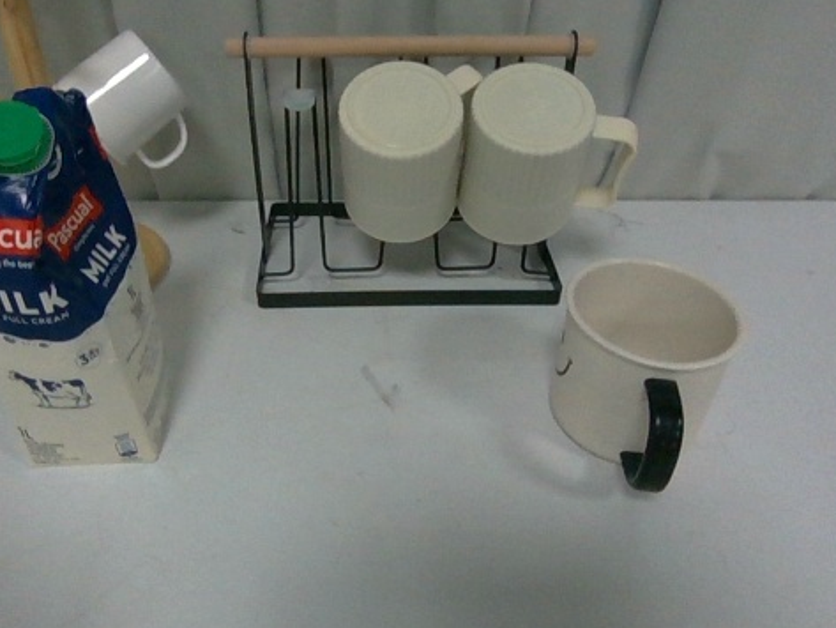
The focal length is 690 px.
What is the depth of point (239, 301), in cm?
53.5
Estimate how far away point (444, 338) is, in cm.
48.2
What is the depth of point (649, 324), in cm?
42.2
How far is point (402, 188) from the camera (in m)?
0.425
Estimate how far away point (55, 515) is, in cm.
37.4
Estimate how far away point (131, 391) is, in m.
0.359
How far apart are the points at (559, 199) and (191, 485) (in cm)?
28.3
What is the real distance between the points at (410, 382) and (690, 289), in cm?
18.4
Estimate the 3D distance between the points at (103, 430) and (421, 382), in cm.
20.5
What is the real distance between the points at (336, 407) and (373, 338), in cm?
6.5
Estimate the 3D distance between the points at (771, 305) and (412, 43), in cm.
34.3
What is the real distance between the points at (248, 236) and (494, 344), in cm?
22.6
